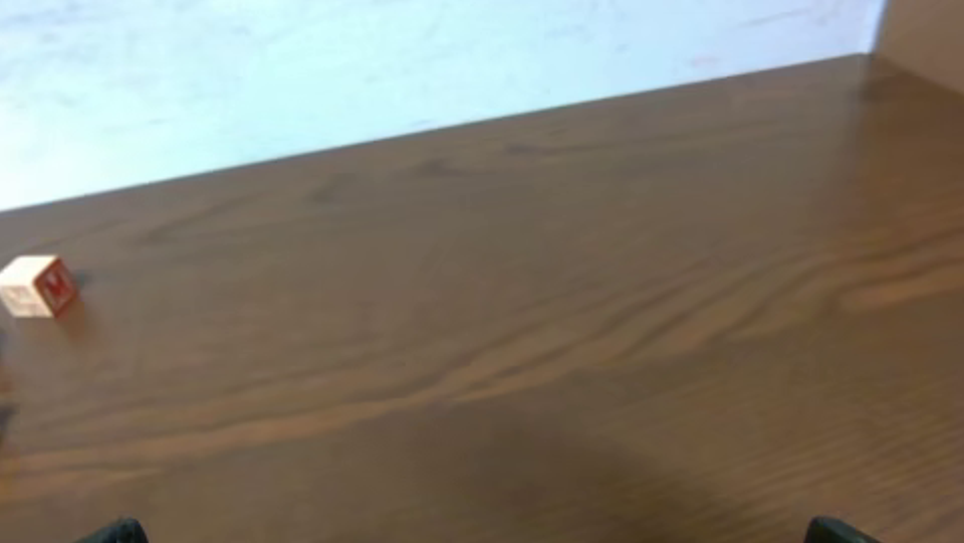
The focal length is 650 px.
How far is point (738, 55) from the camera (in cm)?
61.7
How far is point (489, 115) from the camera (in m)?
0.597
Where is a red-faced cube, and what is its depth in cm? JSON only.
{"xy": [35, 284], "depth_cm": 40.8}
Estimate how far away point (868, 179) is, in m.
0.457
